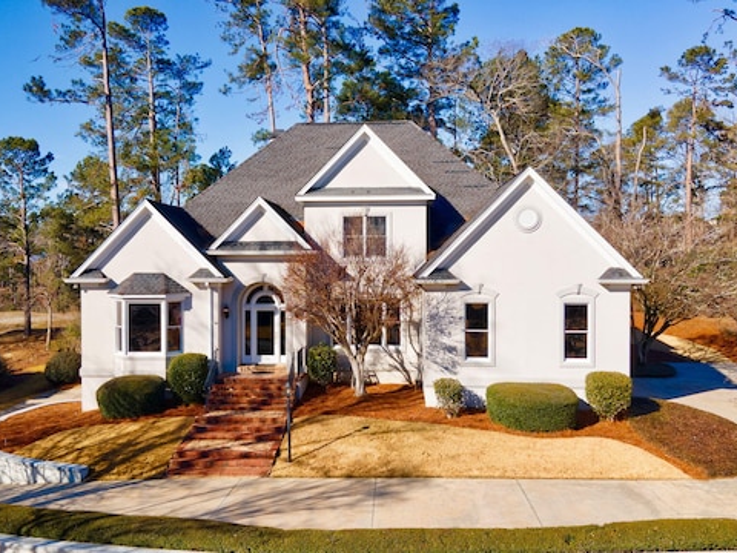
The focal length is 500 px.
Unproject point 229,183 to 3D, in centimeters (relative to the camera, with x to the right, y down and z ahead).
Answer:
(-542, -361, 1942)

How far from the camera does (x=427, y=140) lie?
20434mm

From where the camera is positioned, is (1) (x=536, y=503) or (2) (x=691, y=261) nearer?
(1) (x=536, y=503)

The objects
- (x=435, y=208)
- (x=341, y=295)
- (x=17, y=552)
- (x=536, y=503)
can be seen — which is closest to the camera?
(x=17, y=552)

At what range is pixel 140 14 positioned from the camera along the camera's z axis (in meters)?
28.0

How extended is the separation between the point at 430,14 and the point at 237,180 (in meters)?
20.4

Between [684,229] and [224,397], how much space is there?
23.6 meters

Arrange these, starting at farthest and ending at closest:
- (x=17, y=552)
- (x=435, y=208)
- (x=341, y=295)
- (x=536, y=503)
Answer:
(x=435, y=208) > (x=341, y=295) > (x=536, y=503) > (x=17, y=552)

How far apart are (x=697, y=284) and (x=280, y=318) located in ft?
55.0

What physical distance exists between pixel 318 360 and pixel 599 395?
815 centimetres

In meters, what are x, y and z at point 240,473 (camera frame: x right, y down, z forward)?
(-2.94, 4.51, 11.42)

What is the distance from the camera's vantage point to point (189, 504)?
9.90 metres

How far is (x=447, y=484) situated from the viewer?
35.0ft

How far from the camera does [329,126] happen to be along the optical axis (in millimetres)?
21710

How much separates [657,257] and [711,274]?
2421 mm

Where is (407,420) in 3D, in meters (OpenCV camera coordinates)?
(1.05, 3.88, 13.62)

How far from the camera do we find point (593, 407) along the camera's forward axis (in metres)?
13.8

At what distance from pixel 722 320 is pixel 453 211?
743 inches

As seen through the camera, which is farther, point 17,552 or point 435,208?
point 435,208

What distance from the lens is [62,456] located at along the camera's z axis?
12.1 metres

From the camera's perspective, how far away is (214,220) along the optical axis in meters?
18.3

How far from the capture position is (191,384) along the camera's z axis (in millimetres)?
14926

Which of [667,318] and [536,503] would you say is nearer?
[536,503]
